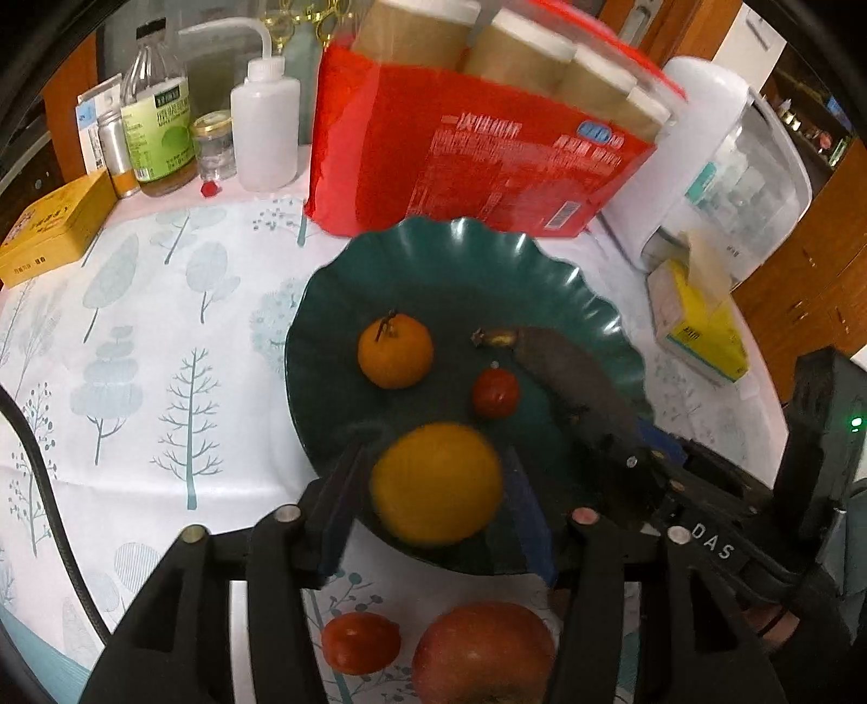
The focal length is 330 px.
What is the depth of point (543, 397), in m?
0.210
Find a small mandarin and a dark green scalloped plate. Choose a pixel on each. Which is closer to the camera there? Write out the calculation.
Small mandarin: pixel (396, 351), depth ≈ 16.7 cm
Dark green scalloped plate: pixel (460, 254), depth ≈ 24.8 cm
Compare the depths: 16.7 < 24.8
Closer: small mandarin
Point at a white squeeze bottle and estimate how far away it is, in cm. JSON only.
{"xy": [265, 135], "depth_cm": 20.6}
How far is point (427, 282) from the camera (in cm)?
23.1
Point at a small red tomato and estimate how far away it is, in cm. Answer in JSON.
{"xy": [361, 641], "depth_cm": 10.5}
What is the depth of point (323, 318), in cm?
18.3
